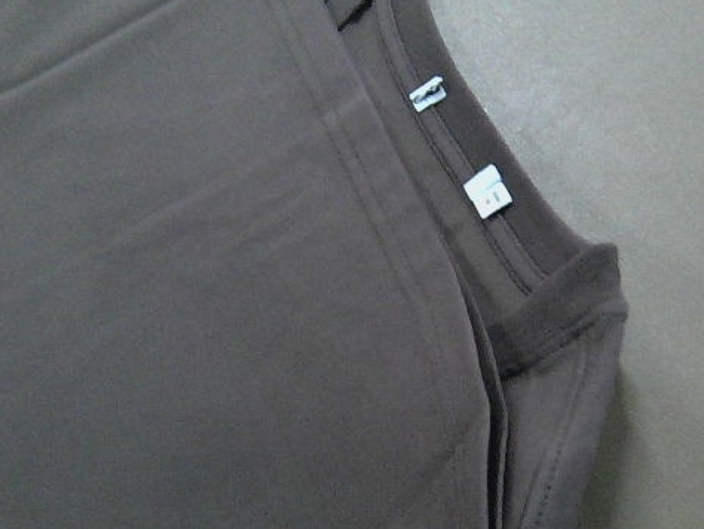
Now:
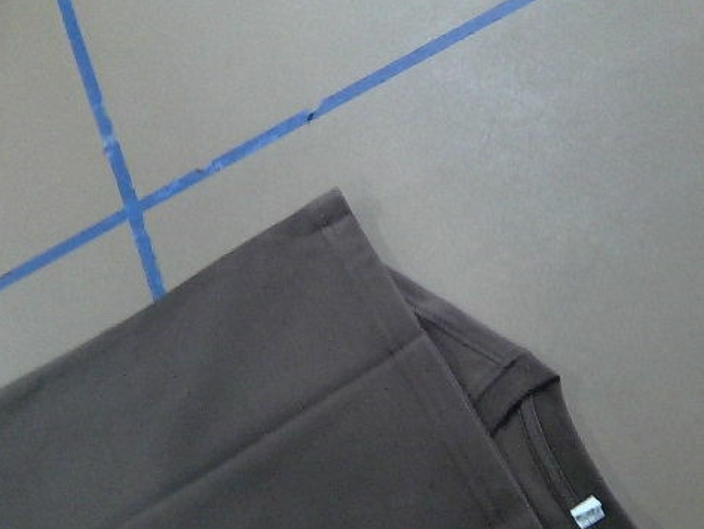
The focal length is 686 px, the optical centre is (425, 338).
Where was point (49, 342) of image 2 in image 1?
out of view
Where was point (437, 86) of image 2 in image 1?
out of view
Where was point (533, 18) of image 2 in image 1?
out of view
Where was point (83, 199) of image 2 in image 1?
out of view
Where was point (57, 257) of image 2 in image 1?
out of view
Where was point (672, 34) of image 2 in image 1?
out of view
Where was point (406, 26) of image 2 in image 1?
out of view
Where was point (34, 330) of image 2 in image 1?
out of view
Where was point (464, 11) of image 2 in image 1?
out of view
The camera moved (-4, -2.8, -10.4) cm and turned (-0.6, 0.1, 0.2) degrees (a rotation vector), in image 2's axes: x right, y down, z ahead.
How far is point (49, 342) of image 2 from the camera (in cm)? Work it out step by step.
In image 1: out of view, so can't triangulate
Depth by eye ≈ 41.6 cm
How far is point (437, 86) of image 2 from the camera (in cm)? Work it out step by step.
In image 1: out of view, so can't triangulate
Depth by eye ≈ 41.5 cm
